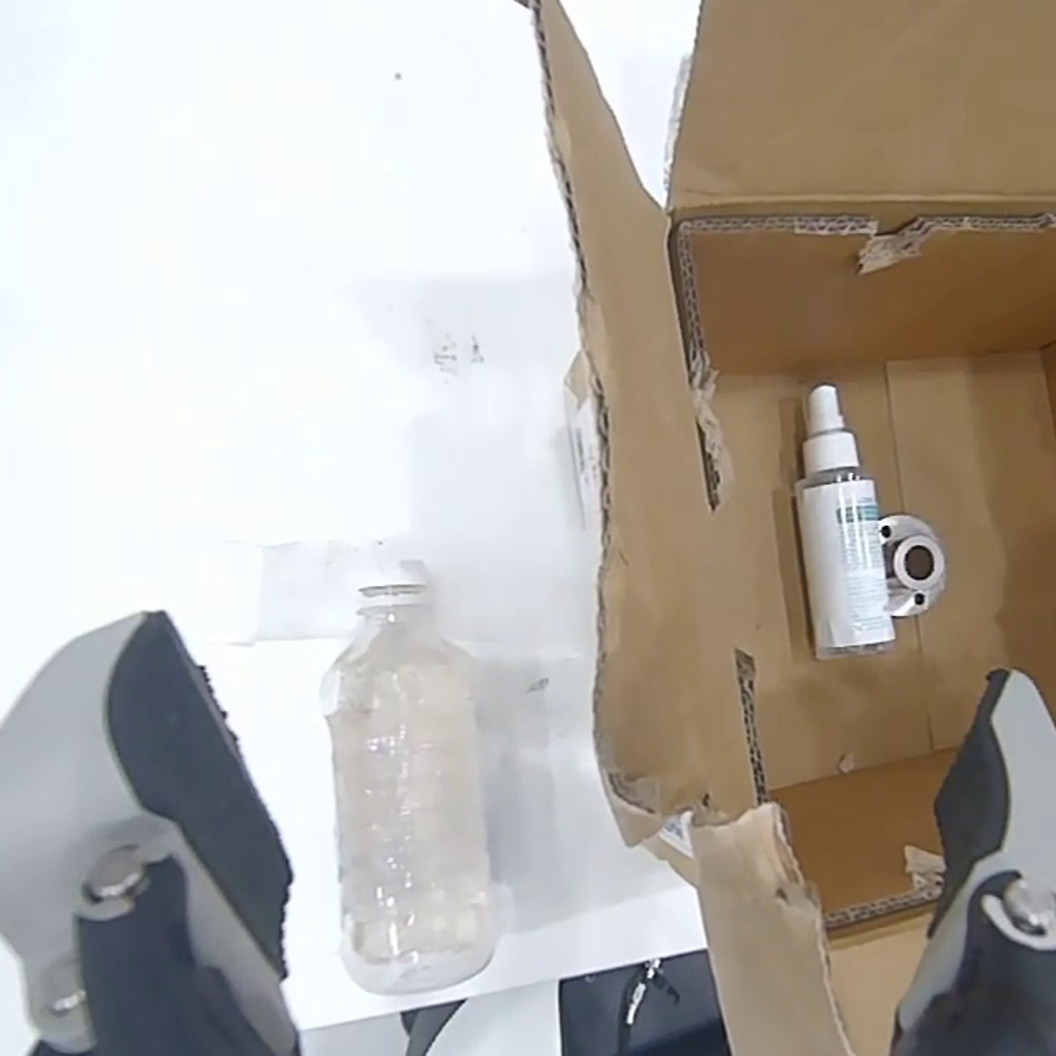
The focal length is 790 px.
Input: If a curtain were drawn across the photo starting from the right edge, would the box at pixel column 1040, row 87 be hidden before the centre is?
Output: yes
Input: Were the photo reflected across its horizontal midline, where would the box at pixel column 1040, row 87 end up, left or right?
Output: right
